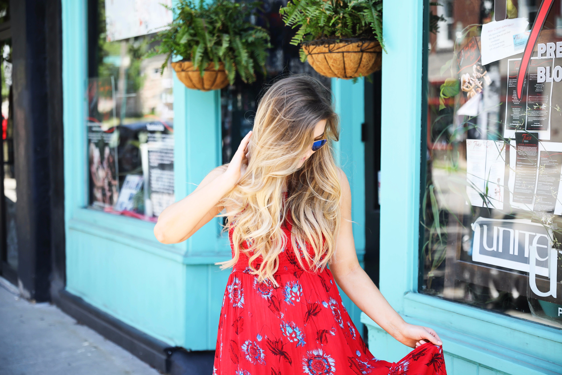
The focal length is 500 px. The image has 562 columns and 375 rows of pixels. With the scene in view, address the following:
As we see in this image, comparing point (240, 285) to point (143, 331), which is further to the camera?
point (143, 331)

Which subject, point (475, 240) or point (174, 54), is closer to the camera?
point (475, 240)

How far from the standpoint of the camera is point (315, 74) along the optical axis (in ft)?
11.4

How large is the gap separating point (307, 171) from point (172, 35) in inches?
67.1

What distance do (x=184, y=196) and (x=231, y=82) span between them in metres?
1.01

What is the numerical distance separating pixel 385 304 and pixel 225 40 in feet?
6.18

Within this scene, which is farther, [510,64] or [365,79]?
[365,79]

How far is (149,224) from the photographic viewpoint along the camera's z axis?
407 cm

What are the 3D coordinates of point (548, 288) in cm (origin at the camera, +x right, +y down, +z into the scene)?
(106, 40, 199)

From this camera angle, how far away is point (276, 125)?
171cm

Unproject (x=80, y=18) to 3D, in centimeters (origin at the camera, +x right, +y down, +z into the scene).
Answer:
(-193, -163, 486)

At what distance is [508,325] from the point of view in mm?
2061

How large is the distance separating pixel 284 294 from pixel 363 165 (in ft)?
6.54

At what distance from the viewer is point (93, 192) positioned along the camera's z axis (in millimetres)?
5000

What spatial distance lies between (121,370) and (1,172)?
365 cm

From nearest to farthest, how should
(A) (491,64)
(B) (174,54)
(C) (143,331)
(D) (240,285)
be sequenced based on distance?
(D) (240,285) < (A) (491,64) < (B) (174,54) < (C) (143,331)

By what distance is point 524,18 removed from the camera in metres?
2.02

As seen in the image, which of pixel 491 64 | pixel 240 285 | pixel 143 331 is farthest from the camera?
pixel 143 331

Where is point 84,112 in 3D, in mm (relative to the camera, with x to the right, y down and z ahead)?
(-1946, -737, 4984)

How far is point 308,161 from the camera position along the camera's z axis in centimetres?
190

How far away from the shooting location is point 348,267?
1.88 meters

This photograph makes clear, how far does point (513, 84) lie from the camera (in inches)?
81.3

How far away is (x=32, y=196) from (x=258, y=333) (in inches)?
174
